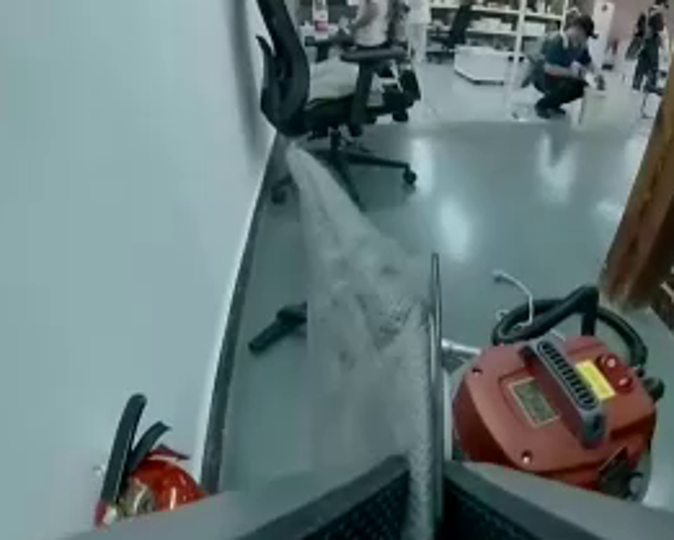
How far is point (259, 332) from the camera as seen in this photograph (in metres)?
1.142

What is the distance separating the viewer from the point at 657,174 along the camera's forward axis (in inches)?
32.34

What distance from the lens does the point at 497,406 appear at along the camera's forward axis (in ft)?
1.323

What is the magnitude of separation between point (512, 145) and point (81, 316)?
2466mm

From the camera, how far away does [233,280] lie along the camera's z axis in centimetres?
117.6

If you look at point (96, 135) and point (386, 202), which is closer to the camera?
point (96, 135)

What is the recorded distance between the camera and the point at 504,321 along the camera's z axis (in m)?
1.024

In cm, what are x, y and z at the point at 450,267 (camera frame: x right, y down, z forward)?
(39.6, -1.0, 132.3)

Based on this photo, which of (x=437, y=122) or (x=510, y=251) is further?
(x=437, y=122)

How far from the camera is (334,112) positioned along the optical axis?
4.780ft

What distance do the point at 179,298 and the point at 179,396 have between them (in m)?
0.194

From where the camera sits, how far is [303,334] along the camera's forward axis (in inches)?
43.83

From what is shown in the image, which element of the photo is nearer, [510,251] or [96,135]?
[96,135]

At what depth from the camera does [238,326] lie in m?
1.143

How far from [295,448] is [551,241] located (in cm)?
122.6

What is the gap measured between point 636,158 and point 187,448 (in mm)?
2987

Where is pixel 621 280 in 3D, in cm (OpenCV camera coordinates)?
(91.0, 3.2, 104.4)

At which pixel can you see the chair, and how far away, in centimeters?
(285, 60), 140.5 centimeters
